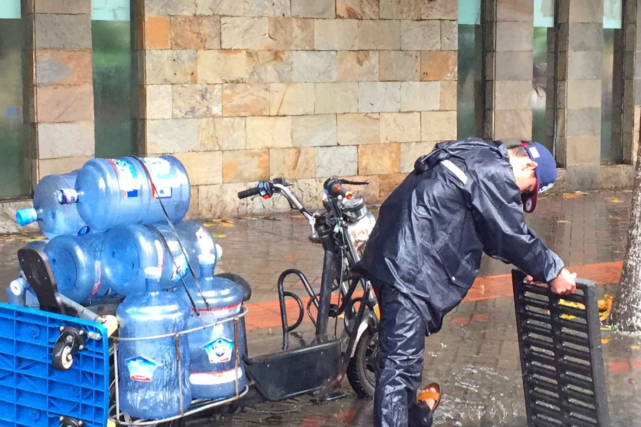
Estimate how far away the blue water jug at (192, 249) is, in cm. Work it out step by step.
Edges: (165, 222), (209, 277)
Real size ~ 31.8 cm
Size in the image = sqrt((209 - 165)**2 + (277 - 222)**2) = 70 px
Focal length ~ 1150 px
Depth = focal length * real size / size in the image = 1150 * 31.8 / 70 = 522.4 cm
